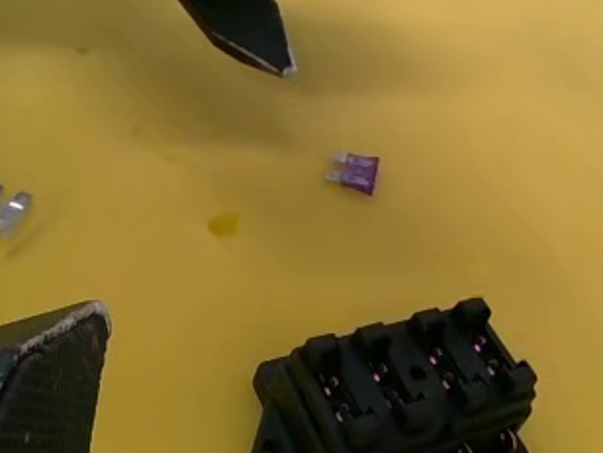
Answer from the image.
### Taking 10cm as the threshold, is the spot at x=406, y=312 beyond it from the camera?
Yes

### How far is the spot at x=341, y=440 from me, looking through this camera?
~18.4cm

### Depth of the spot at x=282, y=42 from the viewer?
~28.6cm

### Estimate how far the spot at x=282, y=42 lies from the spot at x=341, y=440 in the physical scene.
~15.7cm

